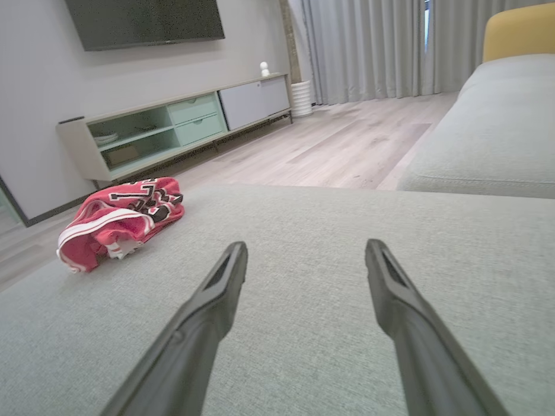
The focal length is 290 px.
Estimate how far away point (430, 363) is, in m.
0.07
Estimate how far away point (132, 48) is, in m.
2.06
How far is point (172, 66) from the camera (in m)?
2.32
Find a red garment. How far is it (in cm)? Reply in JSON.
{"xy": [126, 212], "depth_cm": 37.2}
